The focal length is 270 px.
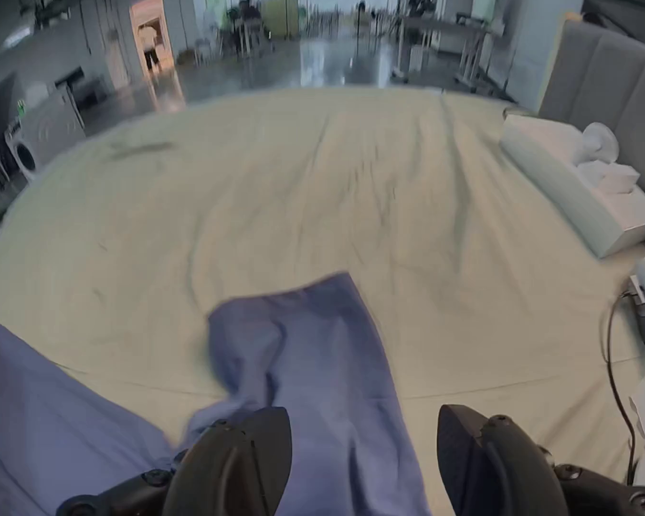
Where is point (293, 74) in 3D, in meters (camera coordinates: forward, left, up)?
(2.857, 0.418, 2.226)

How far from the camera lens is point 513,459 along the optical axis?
0.154ft

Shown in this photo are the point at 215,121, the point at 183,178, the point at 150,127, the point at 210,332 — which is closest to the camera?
the point at 210,332

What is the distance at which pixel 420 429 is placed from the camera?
158mm

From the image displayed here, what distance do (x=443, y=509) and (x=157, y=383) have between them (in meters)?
0.249

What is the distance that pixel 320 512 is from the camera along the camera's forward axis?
0.124 metres

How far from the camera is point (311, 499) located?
13.0cm

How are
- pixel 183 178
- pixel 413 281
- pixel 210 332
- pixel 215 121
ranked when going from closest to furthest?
pixel 210 332, pixel 413 281, pixel 183 178, pixel 215 121

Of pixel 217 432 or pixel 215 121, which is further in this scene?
pixel 215 121

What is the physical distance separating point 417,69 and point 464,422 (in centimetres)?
369.8

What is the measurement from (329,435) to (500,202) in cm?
33.9

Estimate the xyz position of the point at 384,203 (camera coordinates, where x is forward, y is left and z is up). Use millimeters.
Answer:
(311, -71, 65)

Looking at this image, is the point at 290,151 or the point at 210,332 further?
the point at 290,151

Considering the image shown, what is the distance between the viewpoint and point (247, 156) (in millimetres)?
414

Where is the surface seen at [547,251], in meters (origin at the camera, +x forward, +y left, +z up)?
(0.251, -0.267, 0.018)

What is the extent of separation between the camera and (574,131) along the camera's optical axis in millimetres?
362

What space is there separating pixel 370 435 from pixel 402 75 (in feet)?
10.064

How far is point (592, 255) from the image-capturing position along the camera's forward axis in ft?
0.794

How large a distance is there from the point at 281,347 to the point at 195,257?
15.2 cm

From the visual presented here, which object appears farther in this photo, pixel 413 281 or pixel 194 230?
pixel 194 230

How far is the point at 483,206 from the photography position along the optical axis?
303 millimetres

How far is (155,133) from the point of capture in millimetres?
588

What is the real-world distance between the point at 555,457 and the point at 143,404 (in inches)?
13.89
